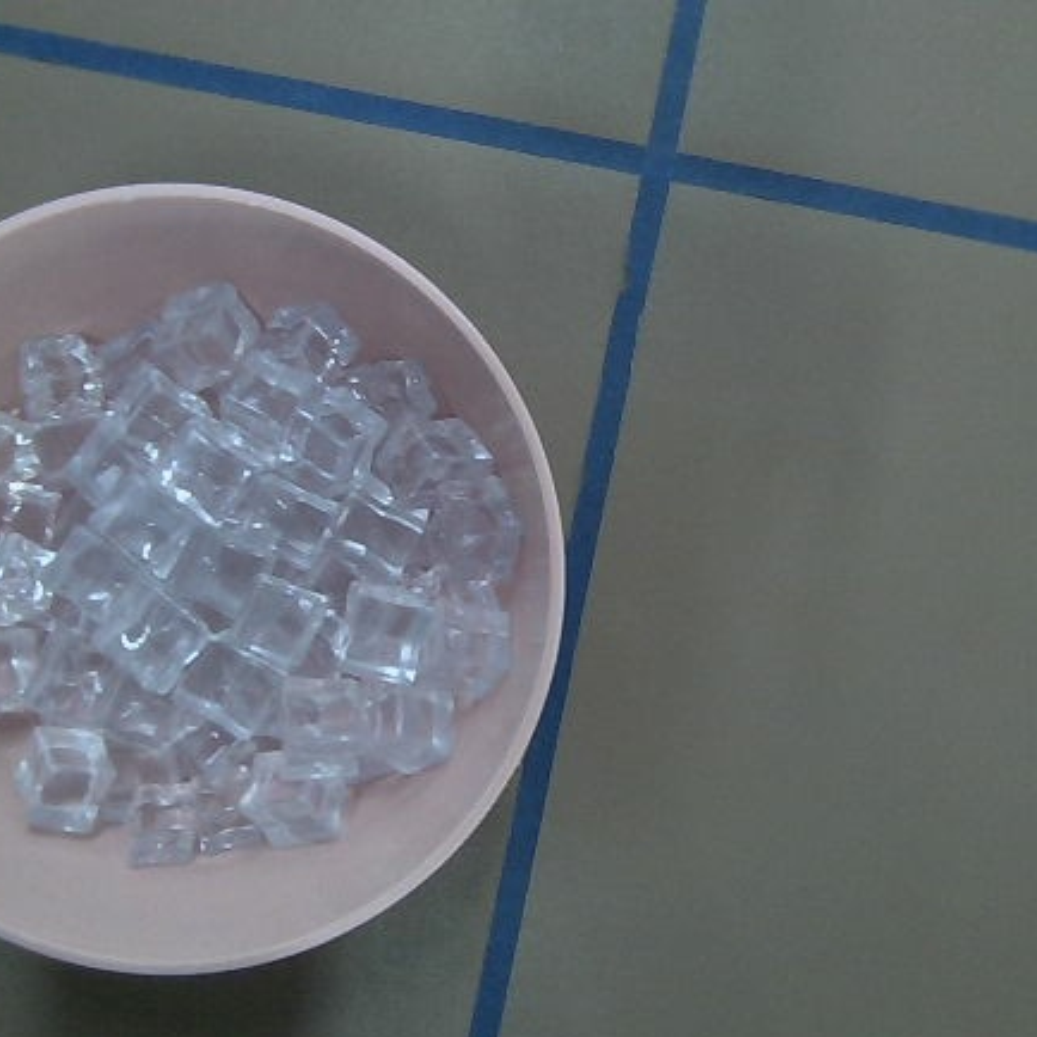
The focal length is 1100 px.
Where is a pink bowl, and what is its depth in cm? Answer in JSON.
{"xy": [89, 261], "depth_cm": 30.4}
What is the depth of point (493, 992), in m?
0.377
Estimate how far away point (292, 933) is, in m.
0.285
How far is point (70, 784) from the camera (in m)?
0.325
